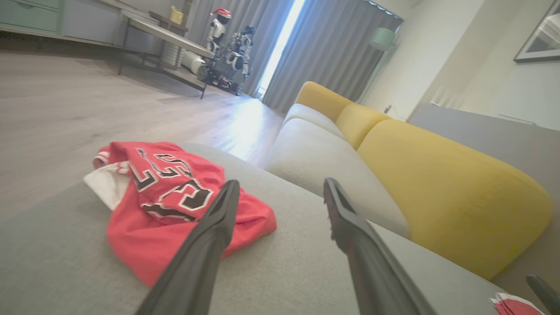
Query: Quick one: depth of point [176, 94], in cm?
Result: 198.0 centimeters
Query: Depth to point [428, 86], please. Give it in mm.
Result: 1740 millimeters
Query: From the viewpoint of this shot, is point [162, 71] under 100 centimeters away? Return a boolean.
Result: false
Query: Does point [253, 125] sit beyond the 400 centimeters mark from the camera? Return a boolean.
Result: false
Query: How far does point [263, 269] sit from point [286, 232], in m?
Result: 0.087 meters
